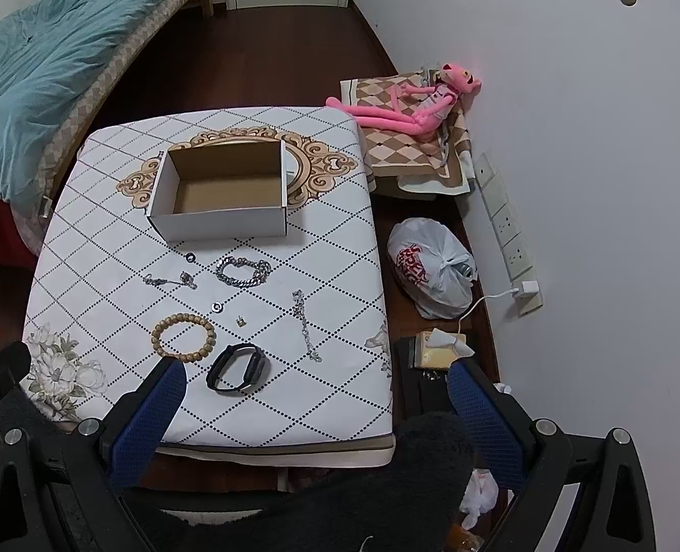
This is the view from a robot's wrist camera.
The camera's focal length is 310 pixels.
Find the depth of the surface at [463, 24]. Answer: 26.8 inches
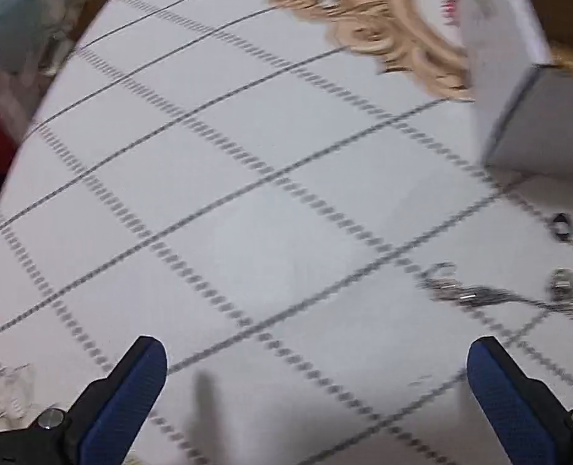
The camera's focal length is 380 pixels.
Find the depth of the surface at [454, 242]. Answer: 5.9 inches
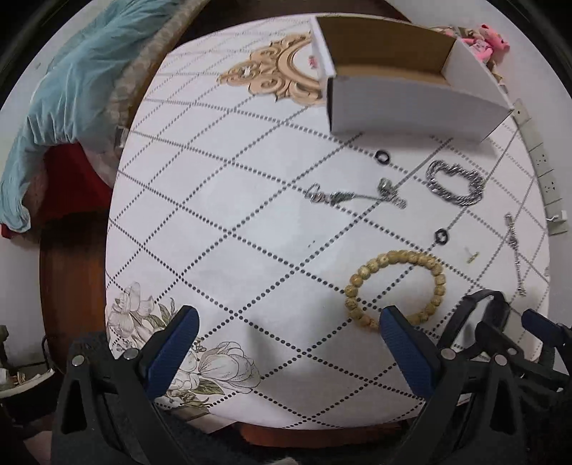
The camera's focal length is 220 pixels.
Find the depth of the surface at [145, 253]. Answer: 7.5 inches
